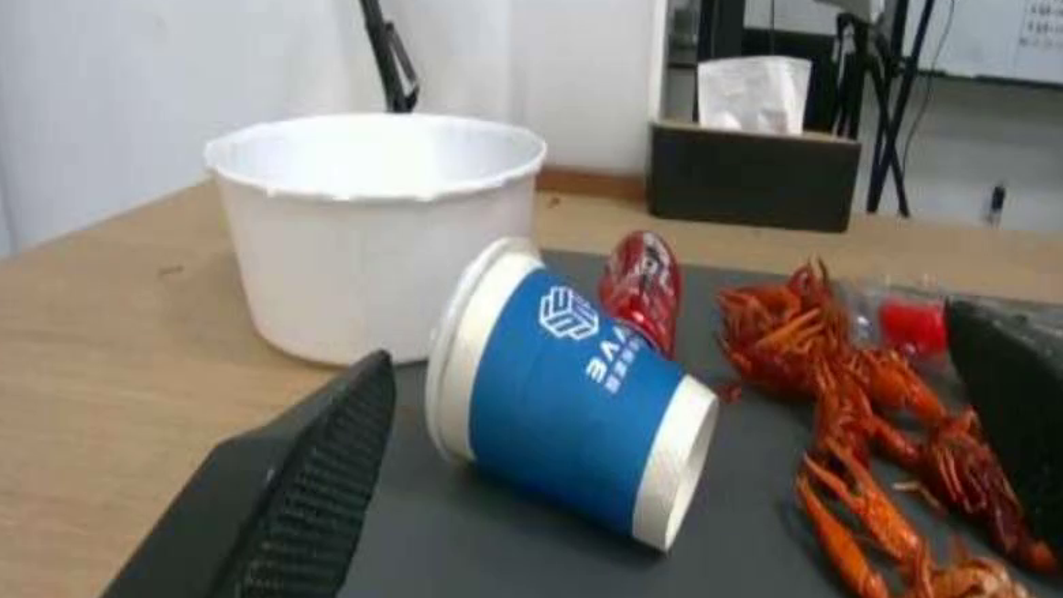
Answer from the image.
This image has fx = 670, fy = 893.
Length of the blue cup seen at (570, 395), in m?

Roughly 0.130 m at its longest.

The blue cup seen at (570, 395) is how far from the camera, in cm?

About 28.2 cm from the camera.

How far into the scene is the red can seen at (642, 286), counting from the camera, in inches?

It's roughly 14.7 in from the lens.

